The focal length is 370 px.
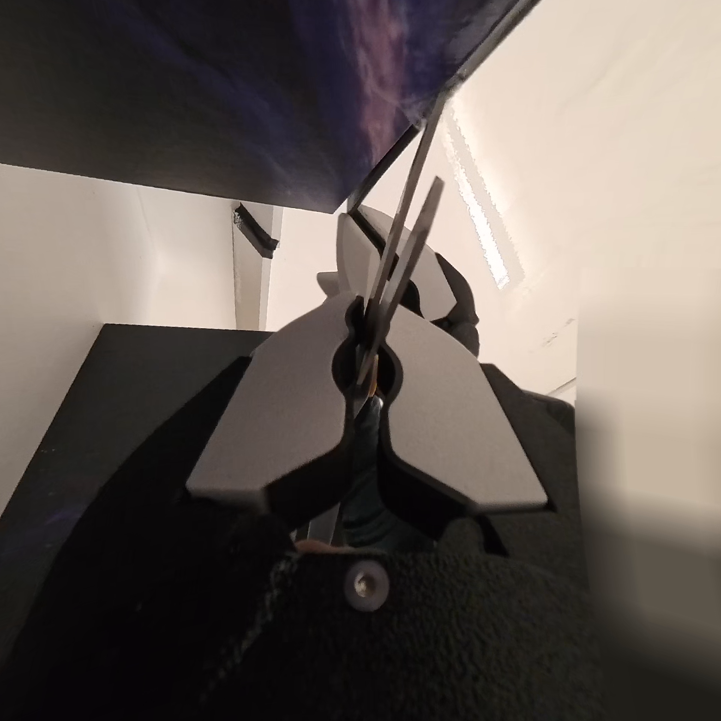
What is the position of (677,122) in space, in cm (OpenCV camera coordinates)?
(45.9, -34.7, 50.0)

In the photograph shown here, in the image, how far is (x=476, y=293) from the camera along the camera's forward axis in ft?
2.711

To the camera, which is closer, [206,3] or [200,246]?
[206,3]

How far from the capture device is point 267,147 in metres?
0.096

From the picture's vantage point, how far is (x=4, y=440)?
30.0 cm

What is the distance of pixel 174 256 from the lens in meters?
0.660

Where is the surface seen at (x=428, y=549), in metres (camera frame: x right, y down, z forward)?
(0.054, 0.146, 0.305)

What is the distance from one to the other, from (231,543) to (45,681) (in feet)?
0.075

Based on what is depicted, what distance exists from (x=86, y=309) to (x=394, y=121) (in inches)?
17.97

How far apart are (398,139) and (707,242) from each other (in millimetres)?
1002

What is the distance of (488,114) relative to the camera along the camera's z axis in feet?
1.542

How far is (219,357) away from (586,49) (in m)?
0.579

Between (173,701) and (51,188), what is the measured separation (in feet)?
1.388

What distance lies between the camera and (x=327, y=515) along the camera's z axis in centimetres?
30.0

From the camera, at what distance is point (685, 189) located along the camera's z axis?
0.614 meters

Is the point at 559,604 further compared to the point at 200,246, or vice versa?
the point at 200,246

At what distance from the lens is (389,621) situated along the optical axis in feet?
0.159

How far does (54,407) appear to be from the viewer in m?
0.368

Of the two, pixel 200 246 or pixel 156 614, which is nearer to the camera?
pixel 156 614

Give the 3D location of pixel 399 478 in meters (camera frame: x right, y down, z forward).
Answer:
(0.007, 0.021, 0.071)

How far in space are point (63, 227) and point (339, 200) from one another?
0.346 metres
